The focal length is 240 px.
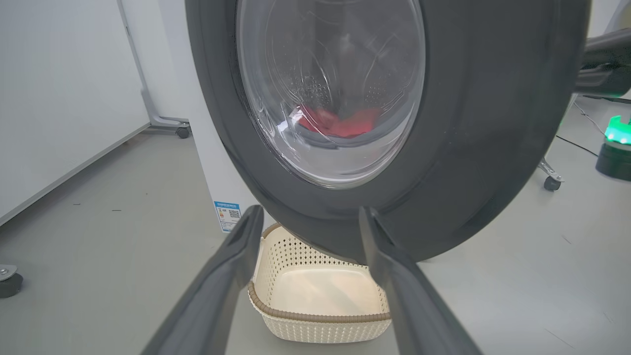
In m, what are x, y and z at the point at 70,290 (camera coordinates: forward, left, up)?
(0.545, 0.583, -0.238)

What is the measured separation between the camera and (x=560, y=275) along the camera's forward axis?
61.4 centimetres

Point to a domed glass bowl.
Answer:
(331, 89)

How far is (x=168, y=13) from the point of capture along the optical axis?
0.388 m

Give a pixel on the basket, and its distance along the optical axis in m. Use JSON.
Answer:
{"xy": [320, 296], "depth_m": 0.554}

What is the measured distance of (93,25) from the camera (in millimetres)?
839

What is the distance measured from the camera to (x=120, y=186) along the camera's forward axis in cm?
89.6

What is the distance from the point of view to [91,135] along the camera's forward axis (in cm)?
91.4

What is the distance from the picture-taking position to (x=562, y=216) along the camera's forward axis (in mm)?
817

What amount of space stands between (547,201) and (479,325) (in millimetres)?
701

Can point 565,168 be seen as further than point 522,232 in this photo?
Yes

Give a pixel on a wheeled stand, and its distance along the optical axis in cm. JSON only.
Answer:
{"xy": [183, 130], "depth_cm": 125.4}

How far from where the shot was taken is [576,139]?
1413mm

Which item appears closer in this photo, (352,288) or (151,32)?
(352,288)

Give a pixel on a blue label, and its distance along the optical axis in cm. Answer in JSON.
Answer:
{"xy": [228, 215], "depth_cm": 63.4}

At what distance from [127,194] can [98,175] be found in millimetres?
231

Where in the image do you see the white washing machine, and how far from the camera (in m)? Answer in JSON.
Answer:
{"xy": [212, 148], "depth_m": 0.521}

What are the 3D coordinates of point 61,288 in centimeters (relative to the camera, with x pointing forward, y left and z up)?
(54.6, 60.8, -23.6)

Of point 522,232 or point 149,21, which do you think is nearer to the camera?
point 522,232

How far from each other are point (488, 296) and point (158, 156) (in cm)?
131.3

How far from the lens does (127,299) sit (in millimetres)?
536

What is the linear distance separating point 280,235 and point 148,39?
1.093m
